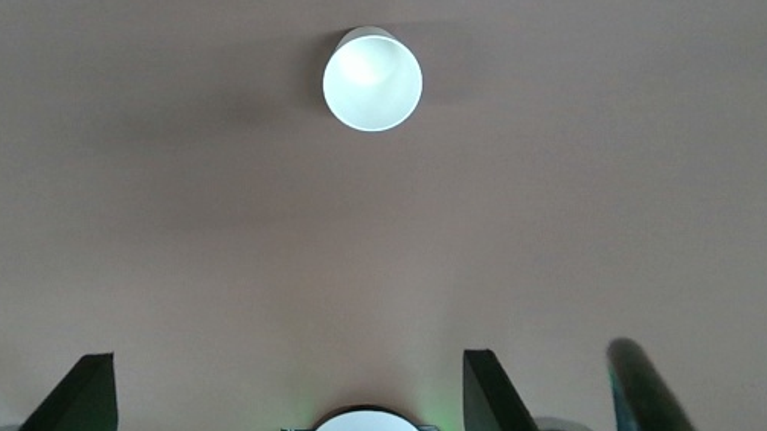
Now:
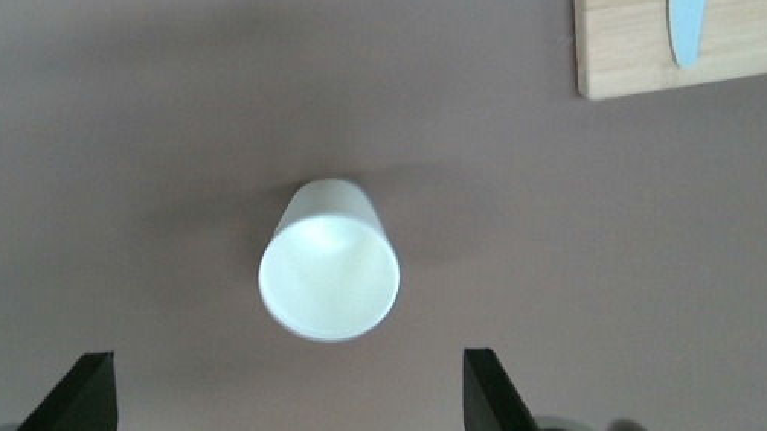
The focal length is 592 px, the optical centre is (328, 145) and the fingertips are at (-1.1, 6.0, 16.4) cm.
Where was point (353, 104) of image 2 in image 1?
out of view
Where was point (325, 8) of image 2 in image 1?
out of view
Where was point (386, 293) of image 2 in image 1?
[412, 96]
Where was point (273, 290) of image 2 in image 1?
[332, 90]
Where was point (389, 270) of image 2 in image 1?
[415, 79]
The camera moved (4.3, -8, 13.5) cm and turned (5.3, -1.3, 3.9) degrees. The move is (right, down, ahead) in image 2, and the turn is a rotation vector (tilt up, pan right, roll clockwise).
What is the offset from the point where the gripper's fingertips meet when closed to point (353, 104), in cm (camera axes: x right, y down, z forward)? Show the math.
Same point in image 1: out of view, so can't triangulate
Depth by eye ≈ 37.0 cm
Right of the camera = (x - centre x) · depth / focal length = (353 - 328) · 37.0 / 592 = 1.6 cm
Down from the camera = (y - centre y) · depth / focal length = (104 - 145) · 37.0 / 592 = -2.6 cm
From the fingertips = (right, down, depth) - fingertips = (1.6, -2.6, 37.0) - (-1.1, 6.0, 16.4) = (2.7, -8.6, 20.6) cm
Would closing now pinch that exact spot? no
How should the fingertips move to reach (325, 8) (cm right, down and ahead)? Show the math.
Same point in image 1: out of view, so can't triangulate
Depth by eye ≈ 35.1 cm
Right of the camera = (x - centre x) · depth / focal length = (325 - 328) · 35.1 / 592 = -0.2 cm
Down from the camera = (y - centre y) · depth / focal length = (8 - 145) · 35.1 / 592 = -8.1 cm
From the fingertips = (right, down, depth) - fingertips = (-0.2, -8.1, 35.1) - (-1.1, 6.0, 16.4) = (0.9, -14.1, 18.7) cm
Would closing now pinch that exact spot? no
